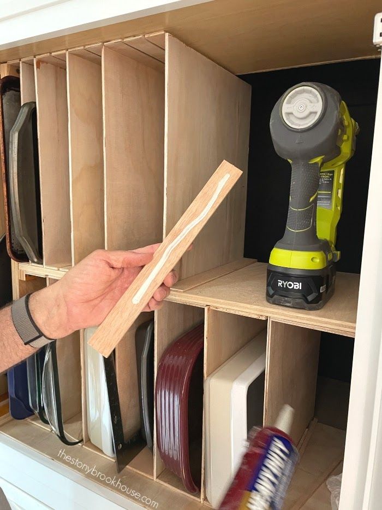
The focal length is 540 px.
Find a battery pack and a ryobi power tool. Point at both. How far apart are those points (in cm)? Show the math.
Battery pack: at (300, 286), depth ≈ 65.3 cm
Ryobi power tool: at (310, 192), depth ≈ 64.6 cm
Offset in the image plane ≈ 11.3 cm
Depth offset = 65.3 - 64.6 = 0.7 cm
Total distance = √(offset in the image plane² + depth offset²) = √(11.3² + 0.7²) = 11.3 cm
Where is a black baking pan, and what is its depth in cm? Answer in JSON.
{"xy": [26, 182], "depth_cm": 85.8}
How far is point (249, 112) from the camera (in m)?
0.935
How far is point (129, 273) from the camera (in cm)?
79.3
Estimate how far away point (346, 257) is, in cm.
87.7
